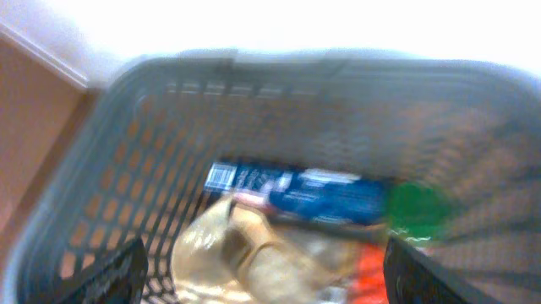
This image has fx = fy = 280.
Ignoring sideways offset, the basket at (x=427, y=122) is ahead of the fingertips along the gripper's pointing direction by 0.16 m.
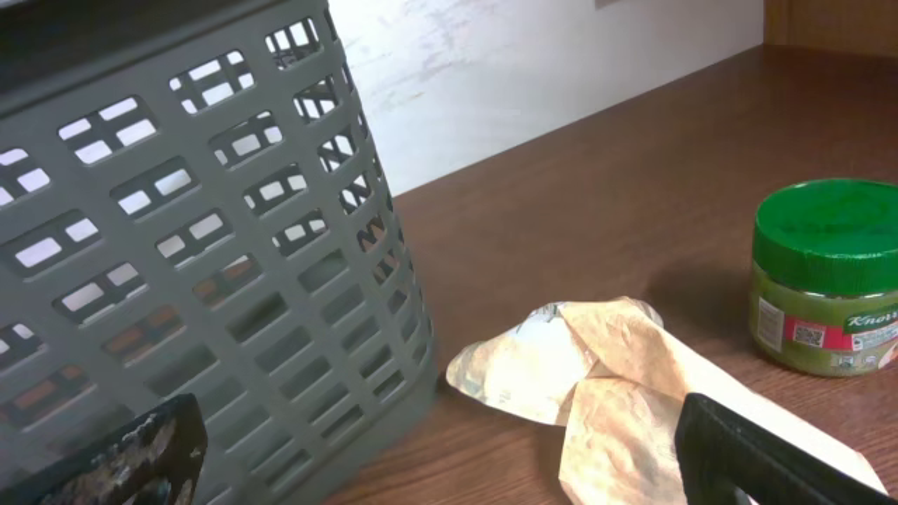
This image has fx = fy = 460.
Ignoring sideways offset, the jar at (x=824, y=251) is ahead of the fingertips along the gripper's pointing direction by 0.11 m.
